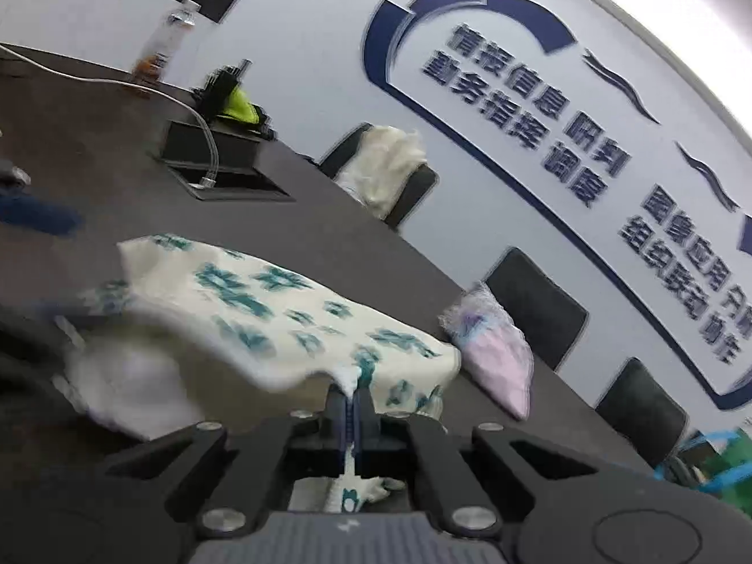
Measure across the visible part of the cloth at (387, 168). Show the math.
True span ≈ 28.6 cm
Opposite edges: (357, 149), (406, 181)
Span in pixels = sqrt((406 - 357)^2 + (181 - 149)^2) = 59 px
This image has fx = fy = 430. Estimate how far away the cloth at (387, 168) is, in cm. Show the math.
Distance = focal length * true span / span in pixels = 430 * 28.6 / 59 = 208.4 cm
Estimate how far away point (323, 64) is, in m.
2.789
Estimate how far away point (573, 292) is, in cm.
256.3
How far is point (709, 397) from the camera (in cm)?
231.1
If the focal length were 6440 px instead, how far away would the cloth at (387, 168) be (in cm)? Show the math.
Distance = focal length * true span / span in pixels = 6440 * 28.6 / 59 = 3121.8 cm
